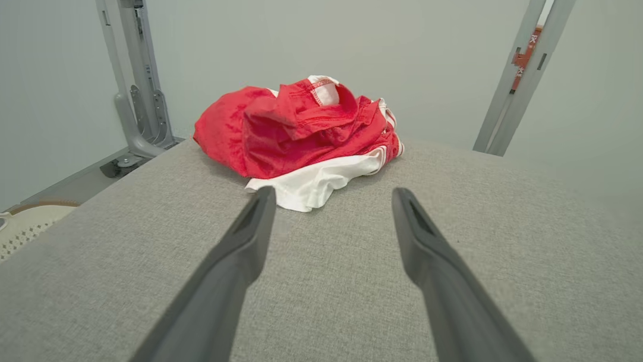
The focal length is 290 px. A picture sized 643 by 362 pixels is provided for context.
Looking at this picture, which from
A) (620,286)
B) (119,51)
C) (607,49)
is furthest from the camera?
(119,51)

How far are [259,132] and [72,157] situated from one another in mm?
751

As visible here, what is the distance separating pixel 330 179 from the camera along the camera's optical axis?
294mm

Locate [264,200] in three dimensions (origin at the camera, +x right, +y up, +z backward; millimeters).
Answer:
(-19, -6, -97)

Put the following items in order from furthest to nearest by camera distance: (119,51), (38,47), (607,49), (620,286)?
1. (119,51)
2. (38,47)
3. (607,49)
4. (620,286)

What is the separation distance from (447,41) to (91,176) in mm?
1015

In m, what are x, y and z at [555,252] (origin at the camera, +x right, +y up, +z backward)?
(0.220, -0.068, -0.263)

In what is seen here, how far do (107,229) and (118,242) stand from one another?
0.97 inches

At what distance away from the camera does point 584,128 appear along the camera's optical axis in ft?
2.125

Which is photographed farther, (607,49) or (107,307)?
(607,49)

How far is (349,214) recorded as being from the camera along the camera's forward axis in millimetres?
289

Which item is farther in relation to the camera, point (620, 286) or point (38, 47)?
point (38, 47)

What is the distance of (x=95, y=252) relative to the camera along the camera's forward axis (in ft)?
0.791

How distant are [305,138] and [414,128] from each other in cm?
53.6

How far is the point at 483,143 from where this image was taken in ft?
2.436

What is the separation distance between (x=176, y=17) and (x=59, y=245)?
783 mm

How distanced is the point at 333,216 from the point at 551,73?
65.6 centimetres

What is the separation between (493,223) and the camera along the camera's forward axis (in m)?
0.291

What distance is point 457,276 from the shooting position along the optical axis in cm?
7.1

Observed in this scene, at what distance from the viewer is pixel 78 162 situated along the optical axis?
0.770 meters

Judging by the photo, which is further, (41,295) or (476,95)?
(476,95)

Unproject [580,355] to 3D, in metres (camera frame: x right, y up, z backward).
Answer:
(0.179, -0.121, -0.189)

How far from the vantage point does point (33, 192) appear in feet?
2.228
